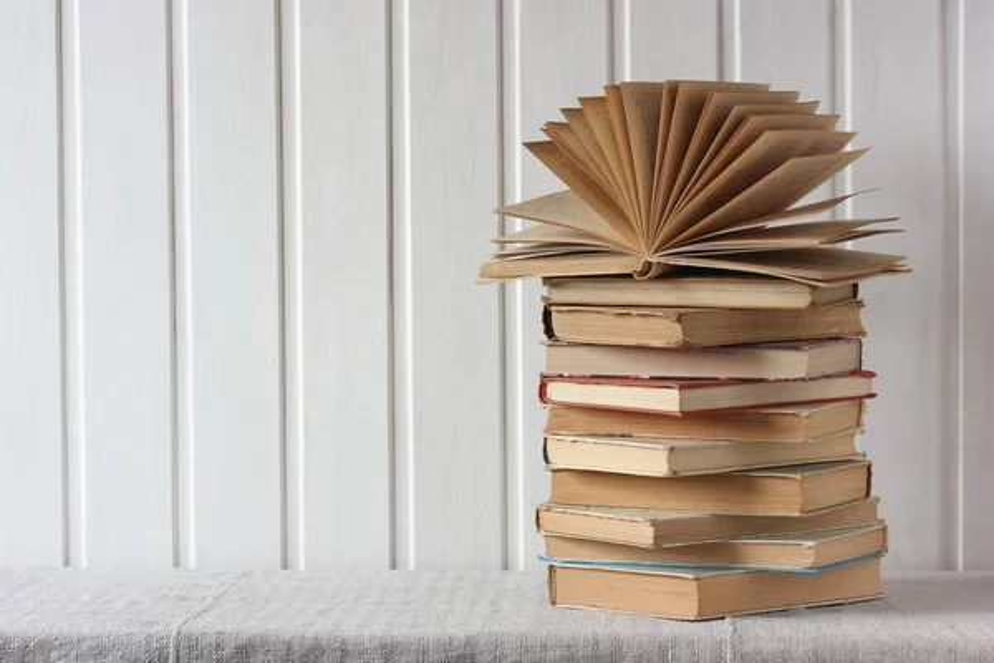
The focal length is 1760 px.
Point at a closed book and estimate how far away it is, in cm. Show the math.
Position in the image: (691, 524)
Edge pixels: (535, 524), (880, 521)
Span in pixels = √((880 - 535)² + (524 - 521)²) = 345 px
Actual span ≈ 20.9 cm
Depth = focal length × actual span / span in pixels = 1760 × 20.9 / 345 = 106.6 cm
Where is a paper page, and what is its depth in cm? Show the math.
Position in the image: (802, 264)
Edge pixels: (661, 259), (903, 267)
Span in pixels = √((903 - 661)² + (267 - 259)²) = 242 px
Actual span ≈ 14.5 cm
Depth = focal length × actual span / span in pixels = 1760 × 14.5 / 242 = 105.5 cm
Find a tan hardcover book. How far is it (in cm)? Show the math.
Position in the image: (690, 188)
Edge pixels: (497, 211), (888, 217)
Span in pixels = √((888 - 497)² + (217 - 211)²) = 391 px
Actual span ≈ 23.5 cm
Depth = focal length × actual span / span in pixels = 1760 × 23.5 / 391 = 105.8 cm
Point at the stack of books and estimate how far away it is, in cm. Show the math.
Position in the image: (699, 355)
Edge pixels: (680, 82), (724, 614)
Span in pixels = √((724 - 680)² + (614 - 82)²) = 534 px
Actual span ≈ 32.3 cm
Depth = focal length × actual span / span in pixels = 1760 × 32.3 / 534 = 106.5 cm
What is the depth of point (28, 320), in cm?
124.9
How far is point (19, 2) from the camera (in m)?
1.244
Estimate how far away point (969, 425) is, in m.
1.222
